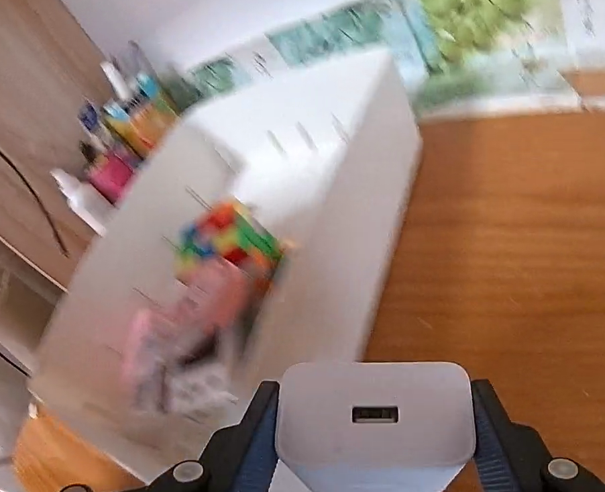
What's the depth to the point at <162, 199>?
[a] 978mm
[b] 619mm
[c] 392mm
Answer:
[c]
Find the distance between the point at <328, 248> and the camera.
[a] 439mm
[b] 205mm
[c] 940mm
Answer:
[b]
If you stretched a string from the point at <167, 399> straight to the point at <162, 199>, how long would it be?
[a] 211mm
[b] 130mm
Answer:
[a]
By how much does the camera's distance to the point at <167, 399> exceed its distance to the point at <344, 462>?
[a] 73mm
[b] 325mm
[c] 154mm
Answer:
[c]
